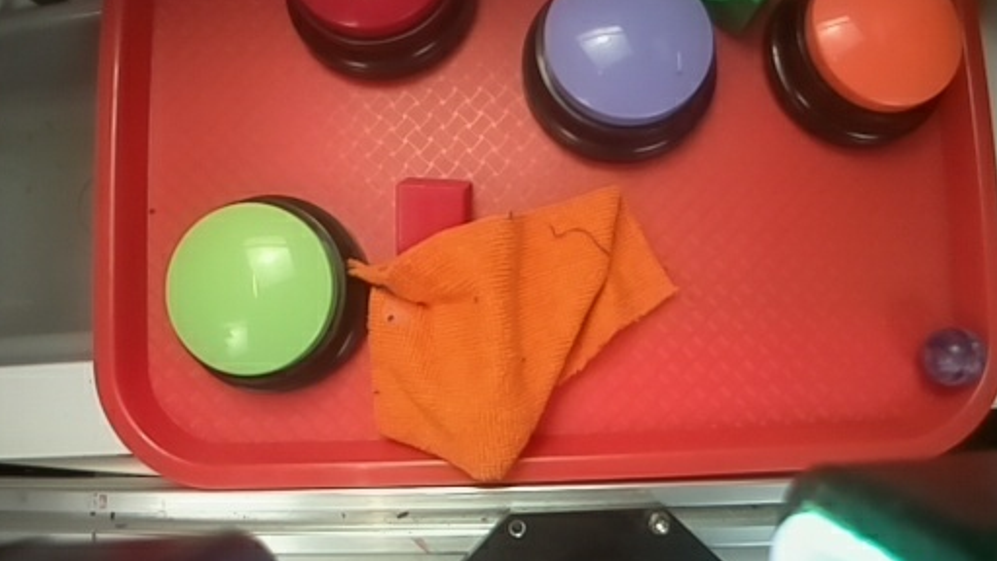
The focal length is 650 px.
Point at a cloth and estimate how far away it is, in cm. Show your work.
Pixel: (505, 328)
Edge pixels: (373, 391), (674, 284)
Span in pixels = sqrt((674 - 373)**2 + (391 - 284)**2) = 319 px
Physical span ~ 14.6 cm
Depth = focal length * physical span / span in pixels = 650 * 14.6 / 319 = 29.7 cm
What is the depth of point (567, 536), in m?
0.271
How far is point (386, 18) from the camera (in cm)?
28.0
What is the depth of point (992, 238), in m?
0.286
